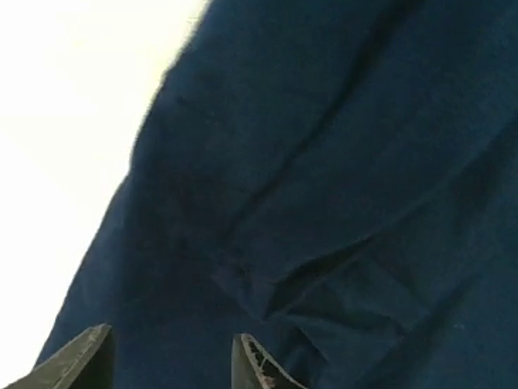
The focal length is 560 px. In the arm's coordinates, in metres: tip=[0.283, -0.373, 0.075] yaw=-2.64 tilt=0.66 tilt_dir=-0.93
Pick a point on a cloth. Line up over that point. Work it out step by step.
Cloth: pixel (385, 181)
Going straight down, the gripper lands at: (188, 299)
Gap right in the picture ~ 0.061 m
Gap up in the picture ~ 0.041 m
Picture right, in the arm's axes = (cos(yaw), sin(yaw)) = (cos(-2.64), sin(-2.64)) = (-0.877, -0.481)
Picture up, in the arm's axes = (-sin(yaw), cos(yaw)) = (0.481, -0.877)
Move = gap right * picture right + gap up * picture up = 0.061 * (-0.877, -0.481) + 0.041 * (0.481, -0.877) = (-0.034, -0.065) m
Goal = tip + move = (0.283, -0.373) + (-0.034, -0.065) = (0.249, -0.438) m
Length of the move = sqrt((-0.034)**2 + (-0.065)**2) = 0.073 m
Lined up to begin with (within 0.02 m)? 0.073 >= 0.02, so no
